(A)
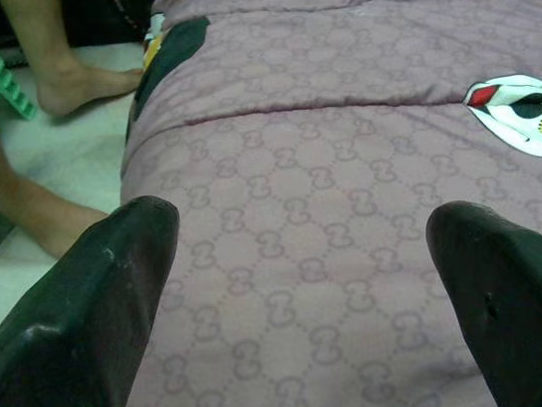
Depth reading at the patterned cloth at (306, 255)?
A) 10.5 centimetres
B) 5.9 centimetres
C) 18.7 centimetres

C

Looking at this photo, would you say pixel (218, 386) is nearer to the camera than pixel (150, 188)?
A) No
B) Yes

B

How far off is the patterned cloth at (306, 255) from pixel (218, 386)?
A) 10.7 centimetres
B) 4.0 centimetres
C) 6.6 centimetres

C

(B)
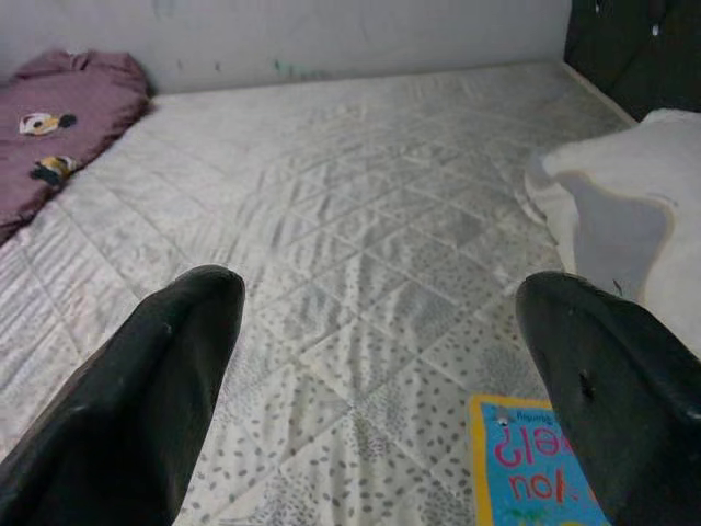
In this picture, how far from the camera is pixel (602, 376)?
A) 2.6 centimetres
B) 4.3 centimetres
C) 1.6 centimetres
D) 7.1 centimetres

D

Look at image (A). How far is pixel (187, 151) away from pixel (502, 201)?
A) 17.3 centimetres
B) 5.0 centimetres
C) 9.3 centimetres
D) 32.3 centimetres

A

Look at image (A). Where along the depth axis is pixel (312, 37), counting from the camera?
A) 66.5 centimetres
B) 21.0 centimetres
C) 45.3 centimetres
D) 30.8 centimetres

D

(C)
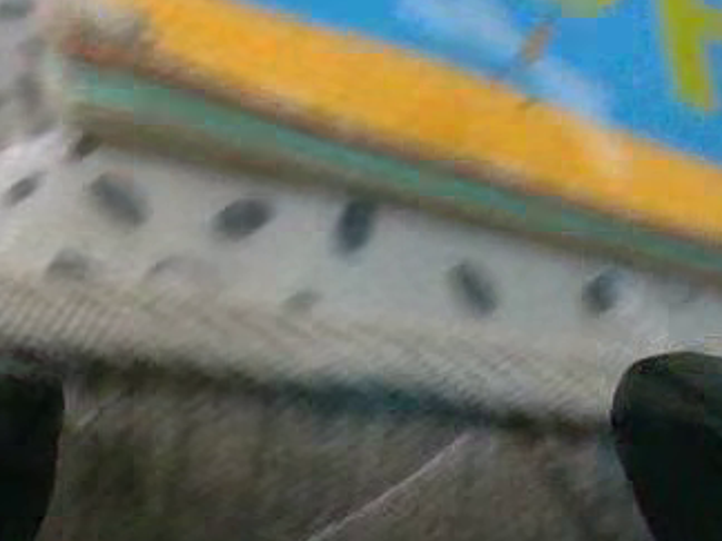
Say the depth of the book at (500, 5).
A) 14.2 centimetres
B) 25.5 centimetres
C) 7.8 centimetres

A

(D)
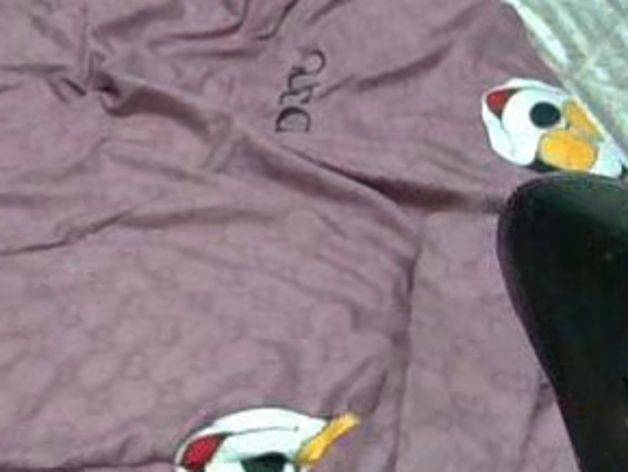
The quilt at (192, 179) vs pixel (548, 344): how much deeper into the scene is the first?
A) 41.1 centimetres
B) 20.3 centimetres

A

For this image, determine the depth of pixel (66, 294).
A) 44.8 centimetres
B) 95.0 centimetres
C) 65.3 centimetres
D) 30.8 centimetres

A

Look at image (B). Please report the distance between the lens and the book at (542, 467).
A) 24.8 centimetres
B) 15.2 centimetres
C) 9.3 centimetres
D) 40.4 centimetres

D

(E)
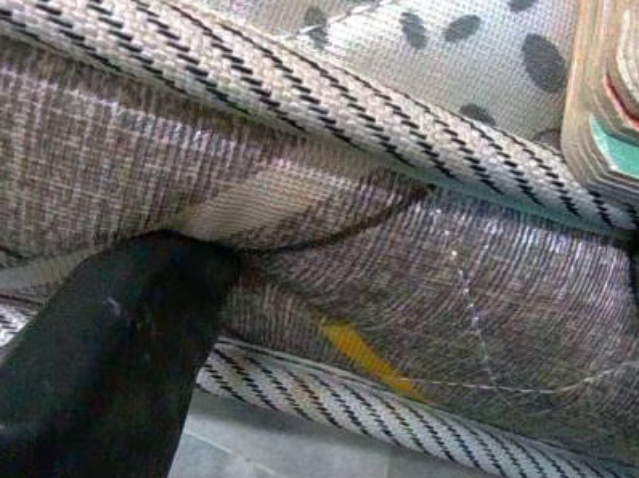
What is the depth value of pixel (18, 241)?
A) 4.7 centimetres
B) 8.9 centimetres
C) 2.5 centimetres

B

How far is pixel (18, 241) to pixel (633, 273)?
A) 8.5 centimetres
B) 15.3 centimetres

A

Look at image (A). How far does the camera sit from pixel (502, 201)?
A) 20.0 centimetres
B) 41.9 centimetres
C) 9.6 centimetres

A

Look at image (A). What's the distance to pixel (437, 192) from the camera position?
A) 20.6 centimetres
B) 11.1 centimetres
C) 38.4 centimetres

A

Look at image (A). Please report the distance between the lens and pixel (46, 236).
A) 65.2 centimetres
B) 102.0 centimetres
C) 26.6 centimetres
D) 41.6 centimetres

A

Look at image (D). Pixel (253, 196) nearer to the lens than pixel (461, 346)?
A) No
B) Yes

A

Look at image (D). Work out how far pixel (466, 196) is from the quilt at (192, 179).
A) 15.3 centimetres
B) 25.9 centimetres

A

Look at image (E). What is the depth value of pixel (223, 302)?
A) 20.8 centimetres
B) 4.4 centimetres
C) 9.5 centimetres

C

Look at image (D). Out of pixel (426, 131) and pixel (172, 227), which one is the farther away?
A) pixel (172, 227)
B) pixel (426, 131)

B

